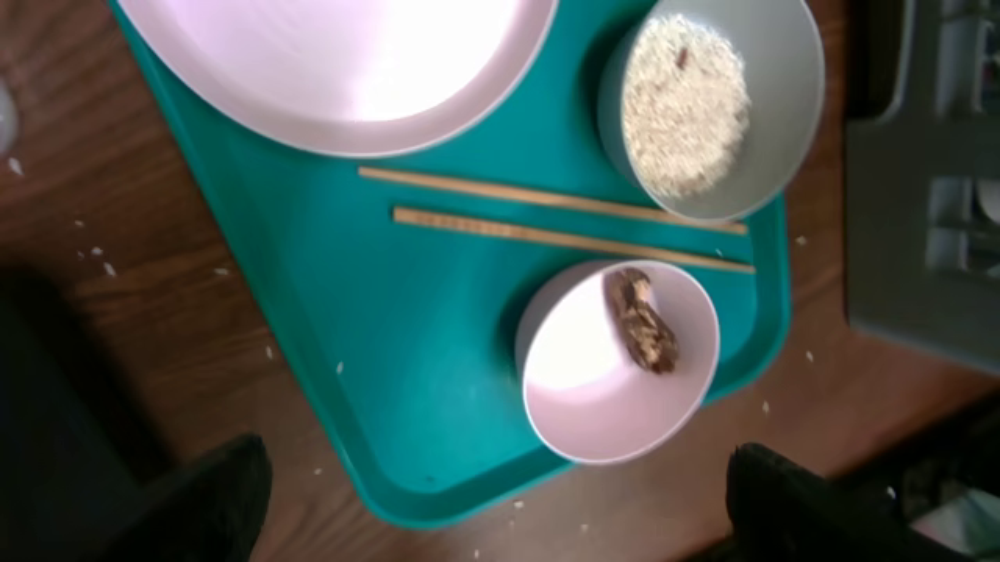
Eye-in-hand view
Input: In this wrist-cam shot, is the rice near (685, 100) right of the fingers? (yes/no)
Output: yes
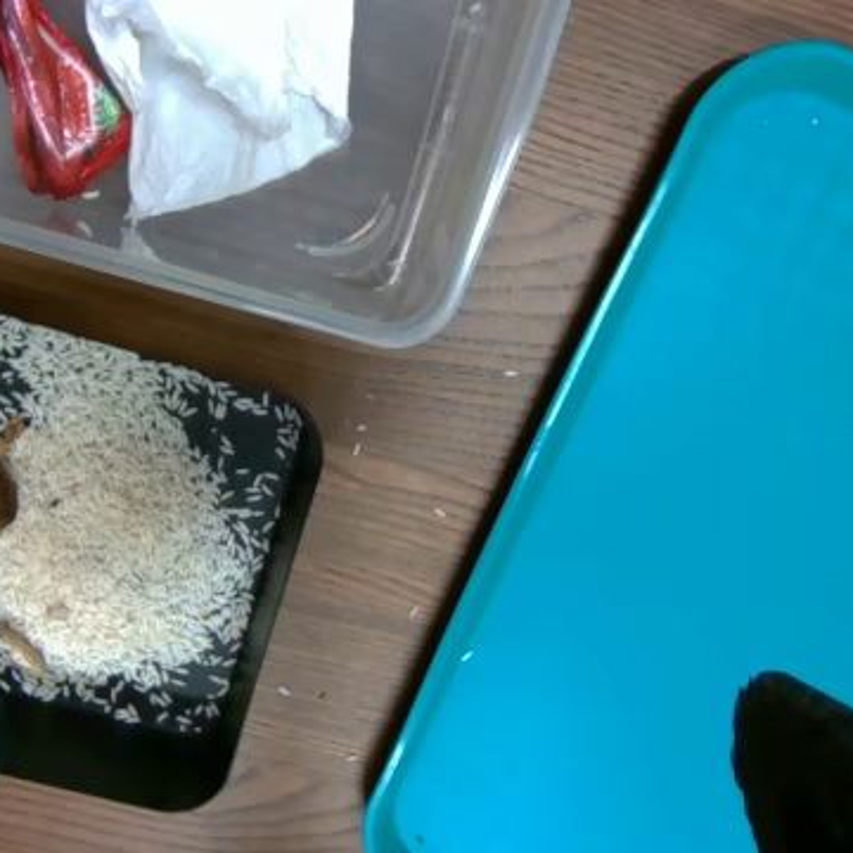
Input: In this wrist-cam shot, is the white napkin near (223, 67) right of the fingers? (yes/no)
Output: no
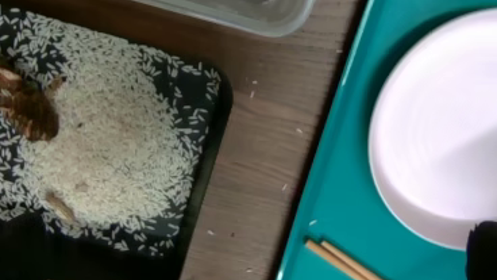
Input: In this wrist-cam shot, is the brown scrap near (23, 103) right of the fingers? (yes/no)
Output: no
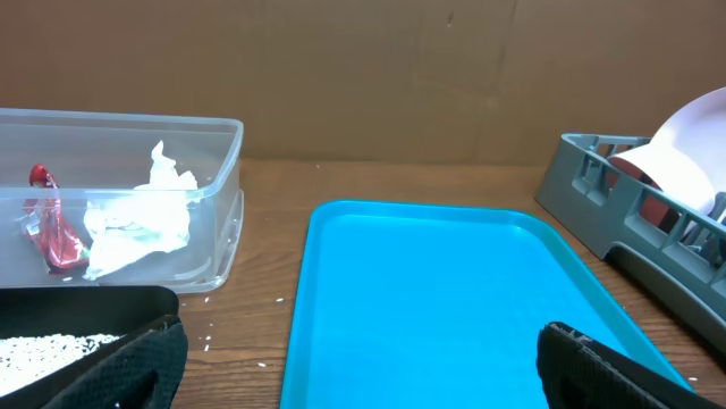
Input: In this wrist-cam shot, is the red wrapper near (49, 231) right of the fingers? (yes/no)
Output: no
